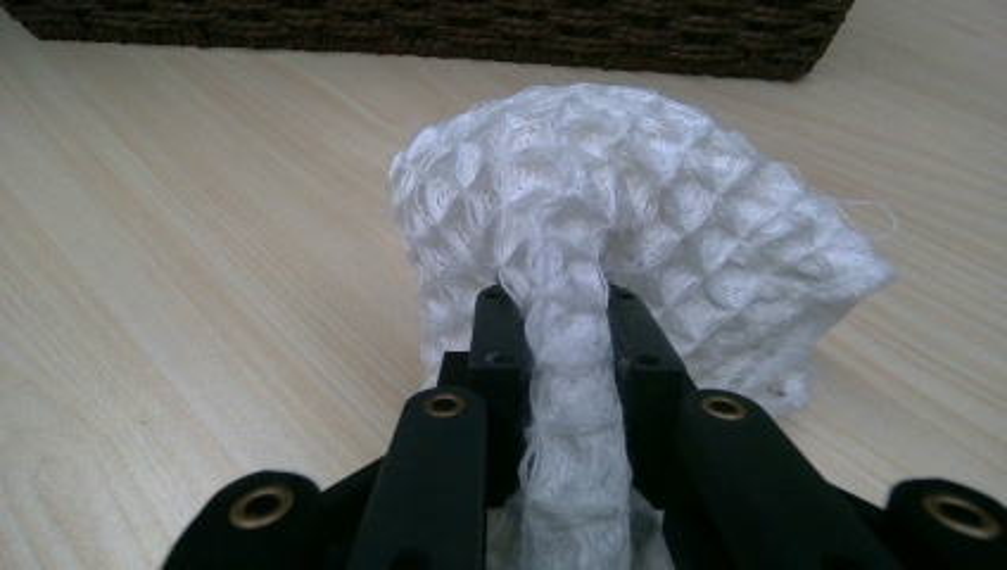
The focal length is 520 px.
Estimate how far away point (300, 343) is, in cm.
16.3
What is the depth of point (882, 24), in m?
0.274
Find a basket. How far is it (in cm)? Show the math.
Location: (735, 39)
Opposite edges: (43, 39), (830, 39)
Size in the image = 830 - 43 = 787 px
Real size ≈ 36.3 cm
Distance = focal length × real size / size in the image = 520 × 36.3 / 787 = 24.0 cm
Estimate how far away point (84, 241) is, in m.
0.183
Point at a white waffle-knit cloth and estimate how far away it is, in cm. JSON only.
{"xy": [583, 186], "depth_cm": 9.6}
